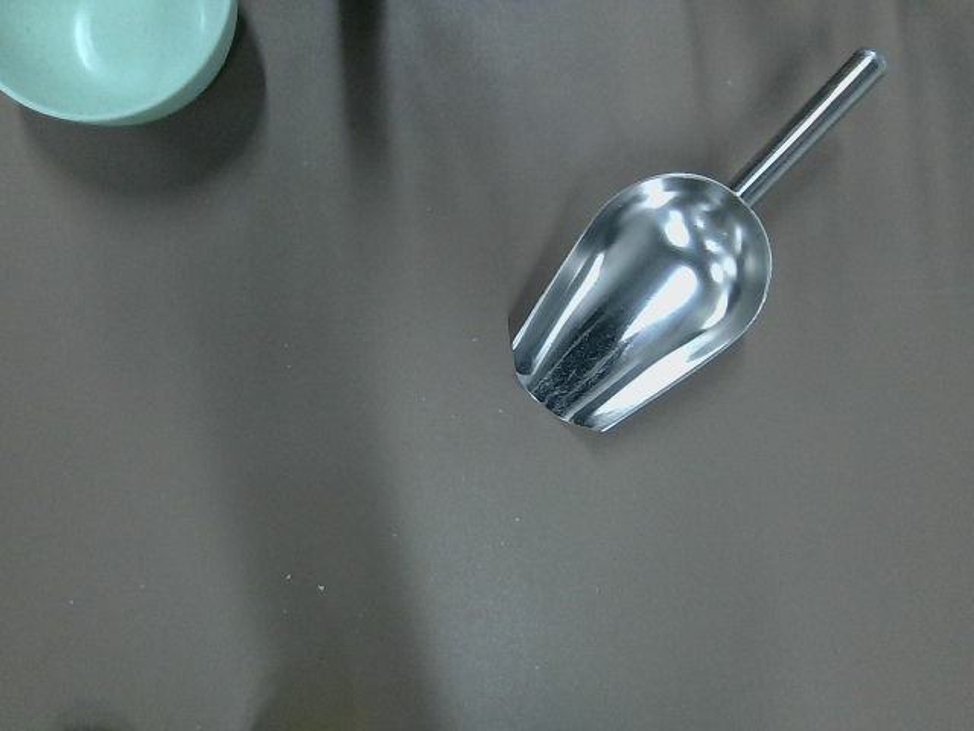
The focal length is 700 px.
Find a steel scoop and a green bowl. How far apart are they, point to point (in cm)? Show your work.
Steel scoop: at (647, 297), depth ≈ 37.3 cm
Green bowl: at (107, 46), depth ≈ 37.8 cm
Offset across the image ≈ 32.0 cm
Depth offset = 37.8 − 37.3 = 0.5 cm
Straight-line distance = √(offset across the image² + depth offset²) = √(32.0² + 0.5²) = 32.0 cm
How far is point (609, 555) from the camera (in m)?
0.401
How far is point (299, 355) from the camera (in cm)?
39.3
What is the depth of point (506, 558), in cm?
40.0
